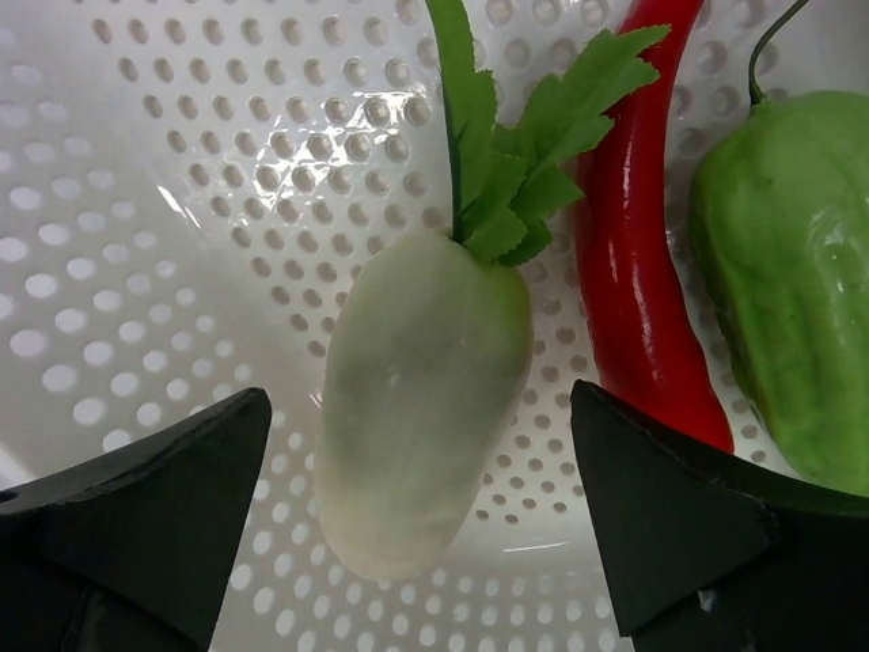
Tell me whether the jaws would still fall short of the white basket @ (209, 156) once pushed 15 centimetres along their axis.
No
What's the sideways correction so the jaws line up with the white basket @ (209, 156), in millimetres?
67 millimetres left
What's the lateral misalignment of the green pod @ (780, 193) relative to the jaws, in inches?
3 inches right
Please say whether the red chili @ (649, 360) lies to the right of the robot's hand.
Yes
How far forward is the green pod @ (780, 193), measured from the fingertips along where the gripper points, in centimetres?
1 centimetre
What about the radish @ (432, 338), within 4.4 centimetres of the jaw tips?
Yes
